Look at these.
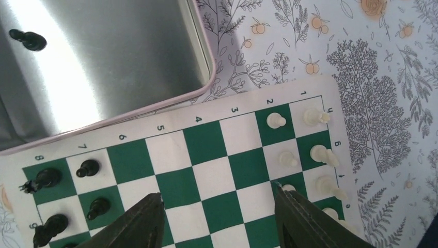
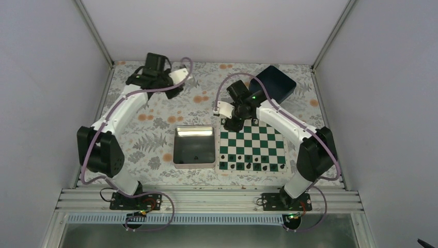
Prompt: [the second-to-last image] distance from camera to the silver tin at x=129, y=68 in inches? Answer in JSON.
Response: {"value_in": 8.1}

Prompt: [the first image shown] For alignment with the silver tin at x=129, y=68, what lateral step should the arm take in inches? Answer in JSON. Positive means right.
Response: {"right_in": -3.5}

